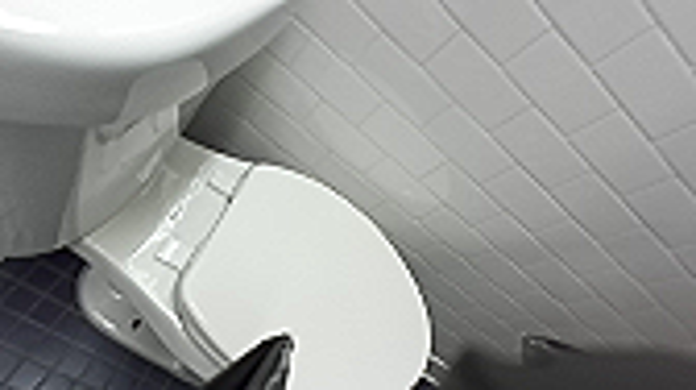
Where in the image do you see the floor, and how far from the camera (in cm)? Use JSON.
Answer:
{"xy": [31, 333], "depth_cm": 72.5}

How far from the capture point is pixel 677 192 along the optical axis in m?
0.54

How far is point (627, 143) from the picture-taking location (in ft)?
1.70

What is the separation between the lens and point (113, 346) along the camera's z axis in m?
0.79

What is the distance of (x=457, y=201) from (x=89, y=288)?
0.78m

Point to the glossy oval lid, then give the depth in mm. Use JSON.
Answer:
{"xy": [300, 280], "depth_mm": 590}

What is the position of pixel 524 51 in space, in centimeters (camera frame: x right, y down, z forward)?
(23.9, -20.1, 48.7)

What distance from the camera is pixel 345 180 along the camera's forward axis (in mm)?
736

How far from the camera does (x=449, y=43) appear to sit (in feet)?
1.67

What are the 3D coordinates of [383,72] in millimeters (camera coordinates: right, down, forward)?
(61, -201, 566)

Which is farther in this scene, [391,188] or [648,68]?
[391,188]

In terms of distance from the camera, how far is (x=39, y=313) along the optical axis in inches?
29.30

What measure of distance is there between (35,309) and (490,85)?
944 mm

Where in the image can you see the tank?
(105, 51)

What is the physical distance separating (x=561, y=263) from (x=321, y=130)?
0.52 meters

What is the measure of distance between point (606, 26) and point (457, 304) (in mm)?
636

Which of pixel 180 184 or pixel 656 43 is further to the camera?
pixel 180 184

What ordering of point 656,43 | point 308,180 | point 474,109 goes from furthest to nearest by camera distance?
point 308,180 → point 474,109 → point 656,43

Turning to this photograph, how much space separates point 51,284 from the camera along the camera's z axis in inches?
30.54

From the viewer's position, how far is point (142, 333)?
2.605ft
